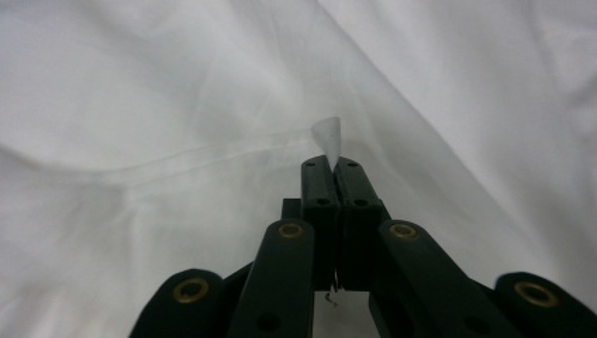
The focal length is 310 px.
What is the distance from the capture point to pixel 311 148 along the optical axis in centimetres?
17.1

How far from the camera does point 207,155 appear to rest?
6.95 inches

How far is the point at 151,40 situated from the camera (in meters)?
0.19

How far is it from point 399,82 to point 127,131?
0.16 metres

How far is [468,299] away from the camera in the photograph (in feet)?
0.17

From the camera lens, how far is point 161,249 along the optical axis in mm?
162

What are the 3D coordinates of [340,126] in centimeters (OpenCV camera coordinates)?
(2.3, -2.4, 17.0)

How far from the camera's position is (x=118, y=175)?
0.17 metres

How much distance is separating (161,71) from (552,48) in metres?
0.22

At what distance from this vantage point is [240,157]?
0.17 m

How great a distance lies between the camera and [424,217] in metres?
0.16

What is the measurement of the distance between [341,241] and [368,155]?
3.84 inches

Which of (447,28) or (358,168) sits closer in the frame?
(358,168)

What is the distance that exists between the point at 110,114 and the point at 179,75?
4.8 cm

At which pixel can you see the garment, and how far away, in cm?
(175,104), 18.3 cm

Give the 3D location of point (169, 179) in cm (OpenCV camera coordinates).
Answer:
(-7.3, 0.6, 17.4)

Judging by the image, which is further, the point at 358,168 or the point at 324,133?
the point at 324,133
